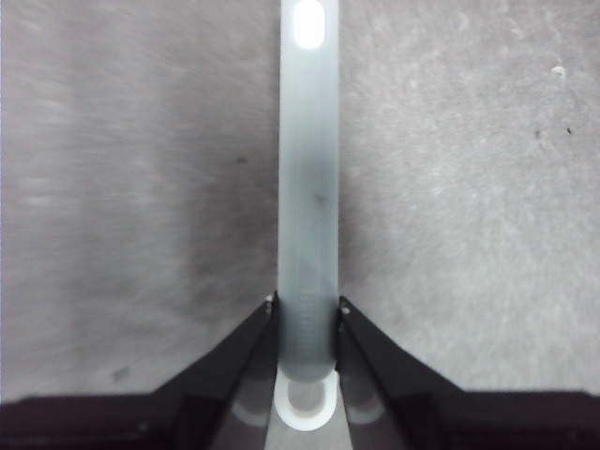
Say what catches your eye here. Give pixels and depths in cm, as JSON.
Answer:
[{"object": "handle", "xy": [309, 187], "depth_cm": 11.9}]

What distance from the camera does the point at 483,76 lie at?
289 millimetres

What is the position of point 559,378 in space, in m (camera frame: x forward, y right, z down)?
(0.231, 0.136, 0.083)

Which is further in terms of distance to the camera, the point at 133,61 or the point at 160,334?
the point at 133,61

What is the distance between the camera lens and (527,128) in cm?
28.0

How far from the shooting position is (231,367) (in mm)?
88

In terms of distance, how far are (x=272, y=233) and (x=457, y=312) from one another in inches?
4.30

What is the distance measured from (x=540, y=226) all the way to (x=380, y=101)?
12.4cm

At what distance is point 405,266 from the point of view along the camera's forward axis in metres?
0.236

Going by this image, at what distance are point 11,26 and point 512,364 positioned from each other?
0.336 meters

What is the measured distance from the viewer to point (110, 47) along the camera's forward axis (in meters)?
0.248

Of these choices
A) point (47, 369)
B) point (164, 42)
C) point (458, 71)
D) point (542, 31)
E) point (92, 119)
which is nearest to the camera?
point (47, 369)

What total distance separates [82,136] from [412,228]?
0.187 m

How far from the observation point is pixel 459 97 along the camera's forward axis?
280 millimetres

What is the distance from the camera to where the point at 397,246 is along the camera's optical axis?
239 mm

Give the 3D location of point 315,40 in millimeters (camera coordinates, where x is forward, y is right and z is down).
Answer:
(120, 2, -52)

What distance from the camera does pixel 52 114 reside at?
0.230 meters

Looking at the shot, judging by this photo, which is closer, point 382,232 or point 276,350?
point 276,350
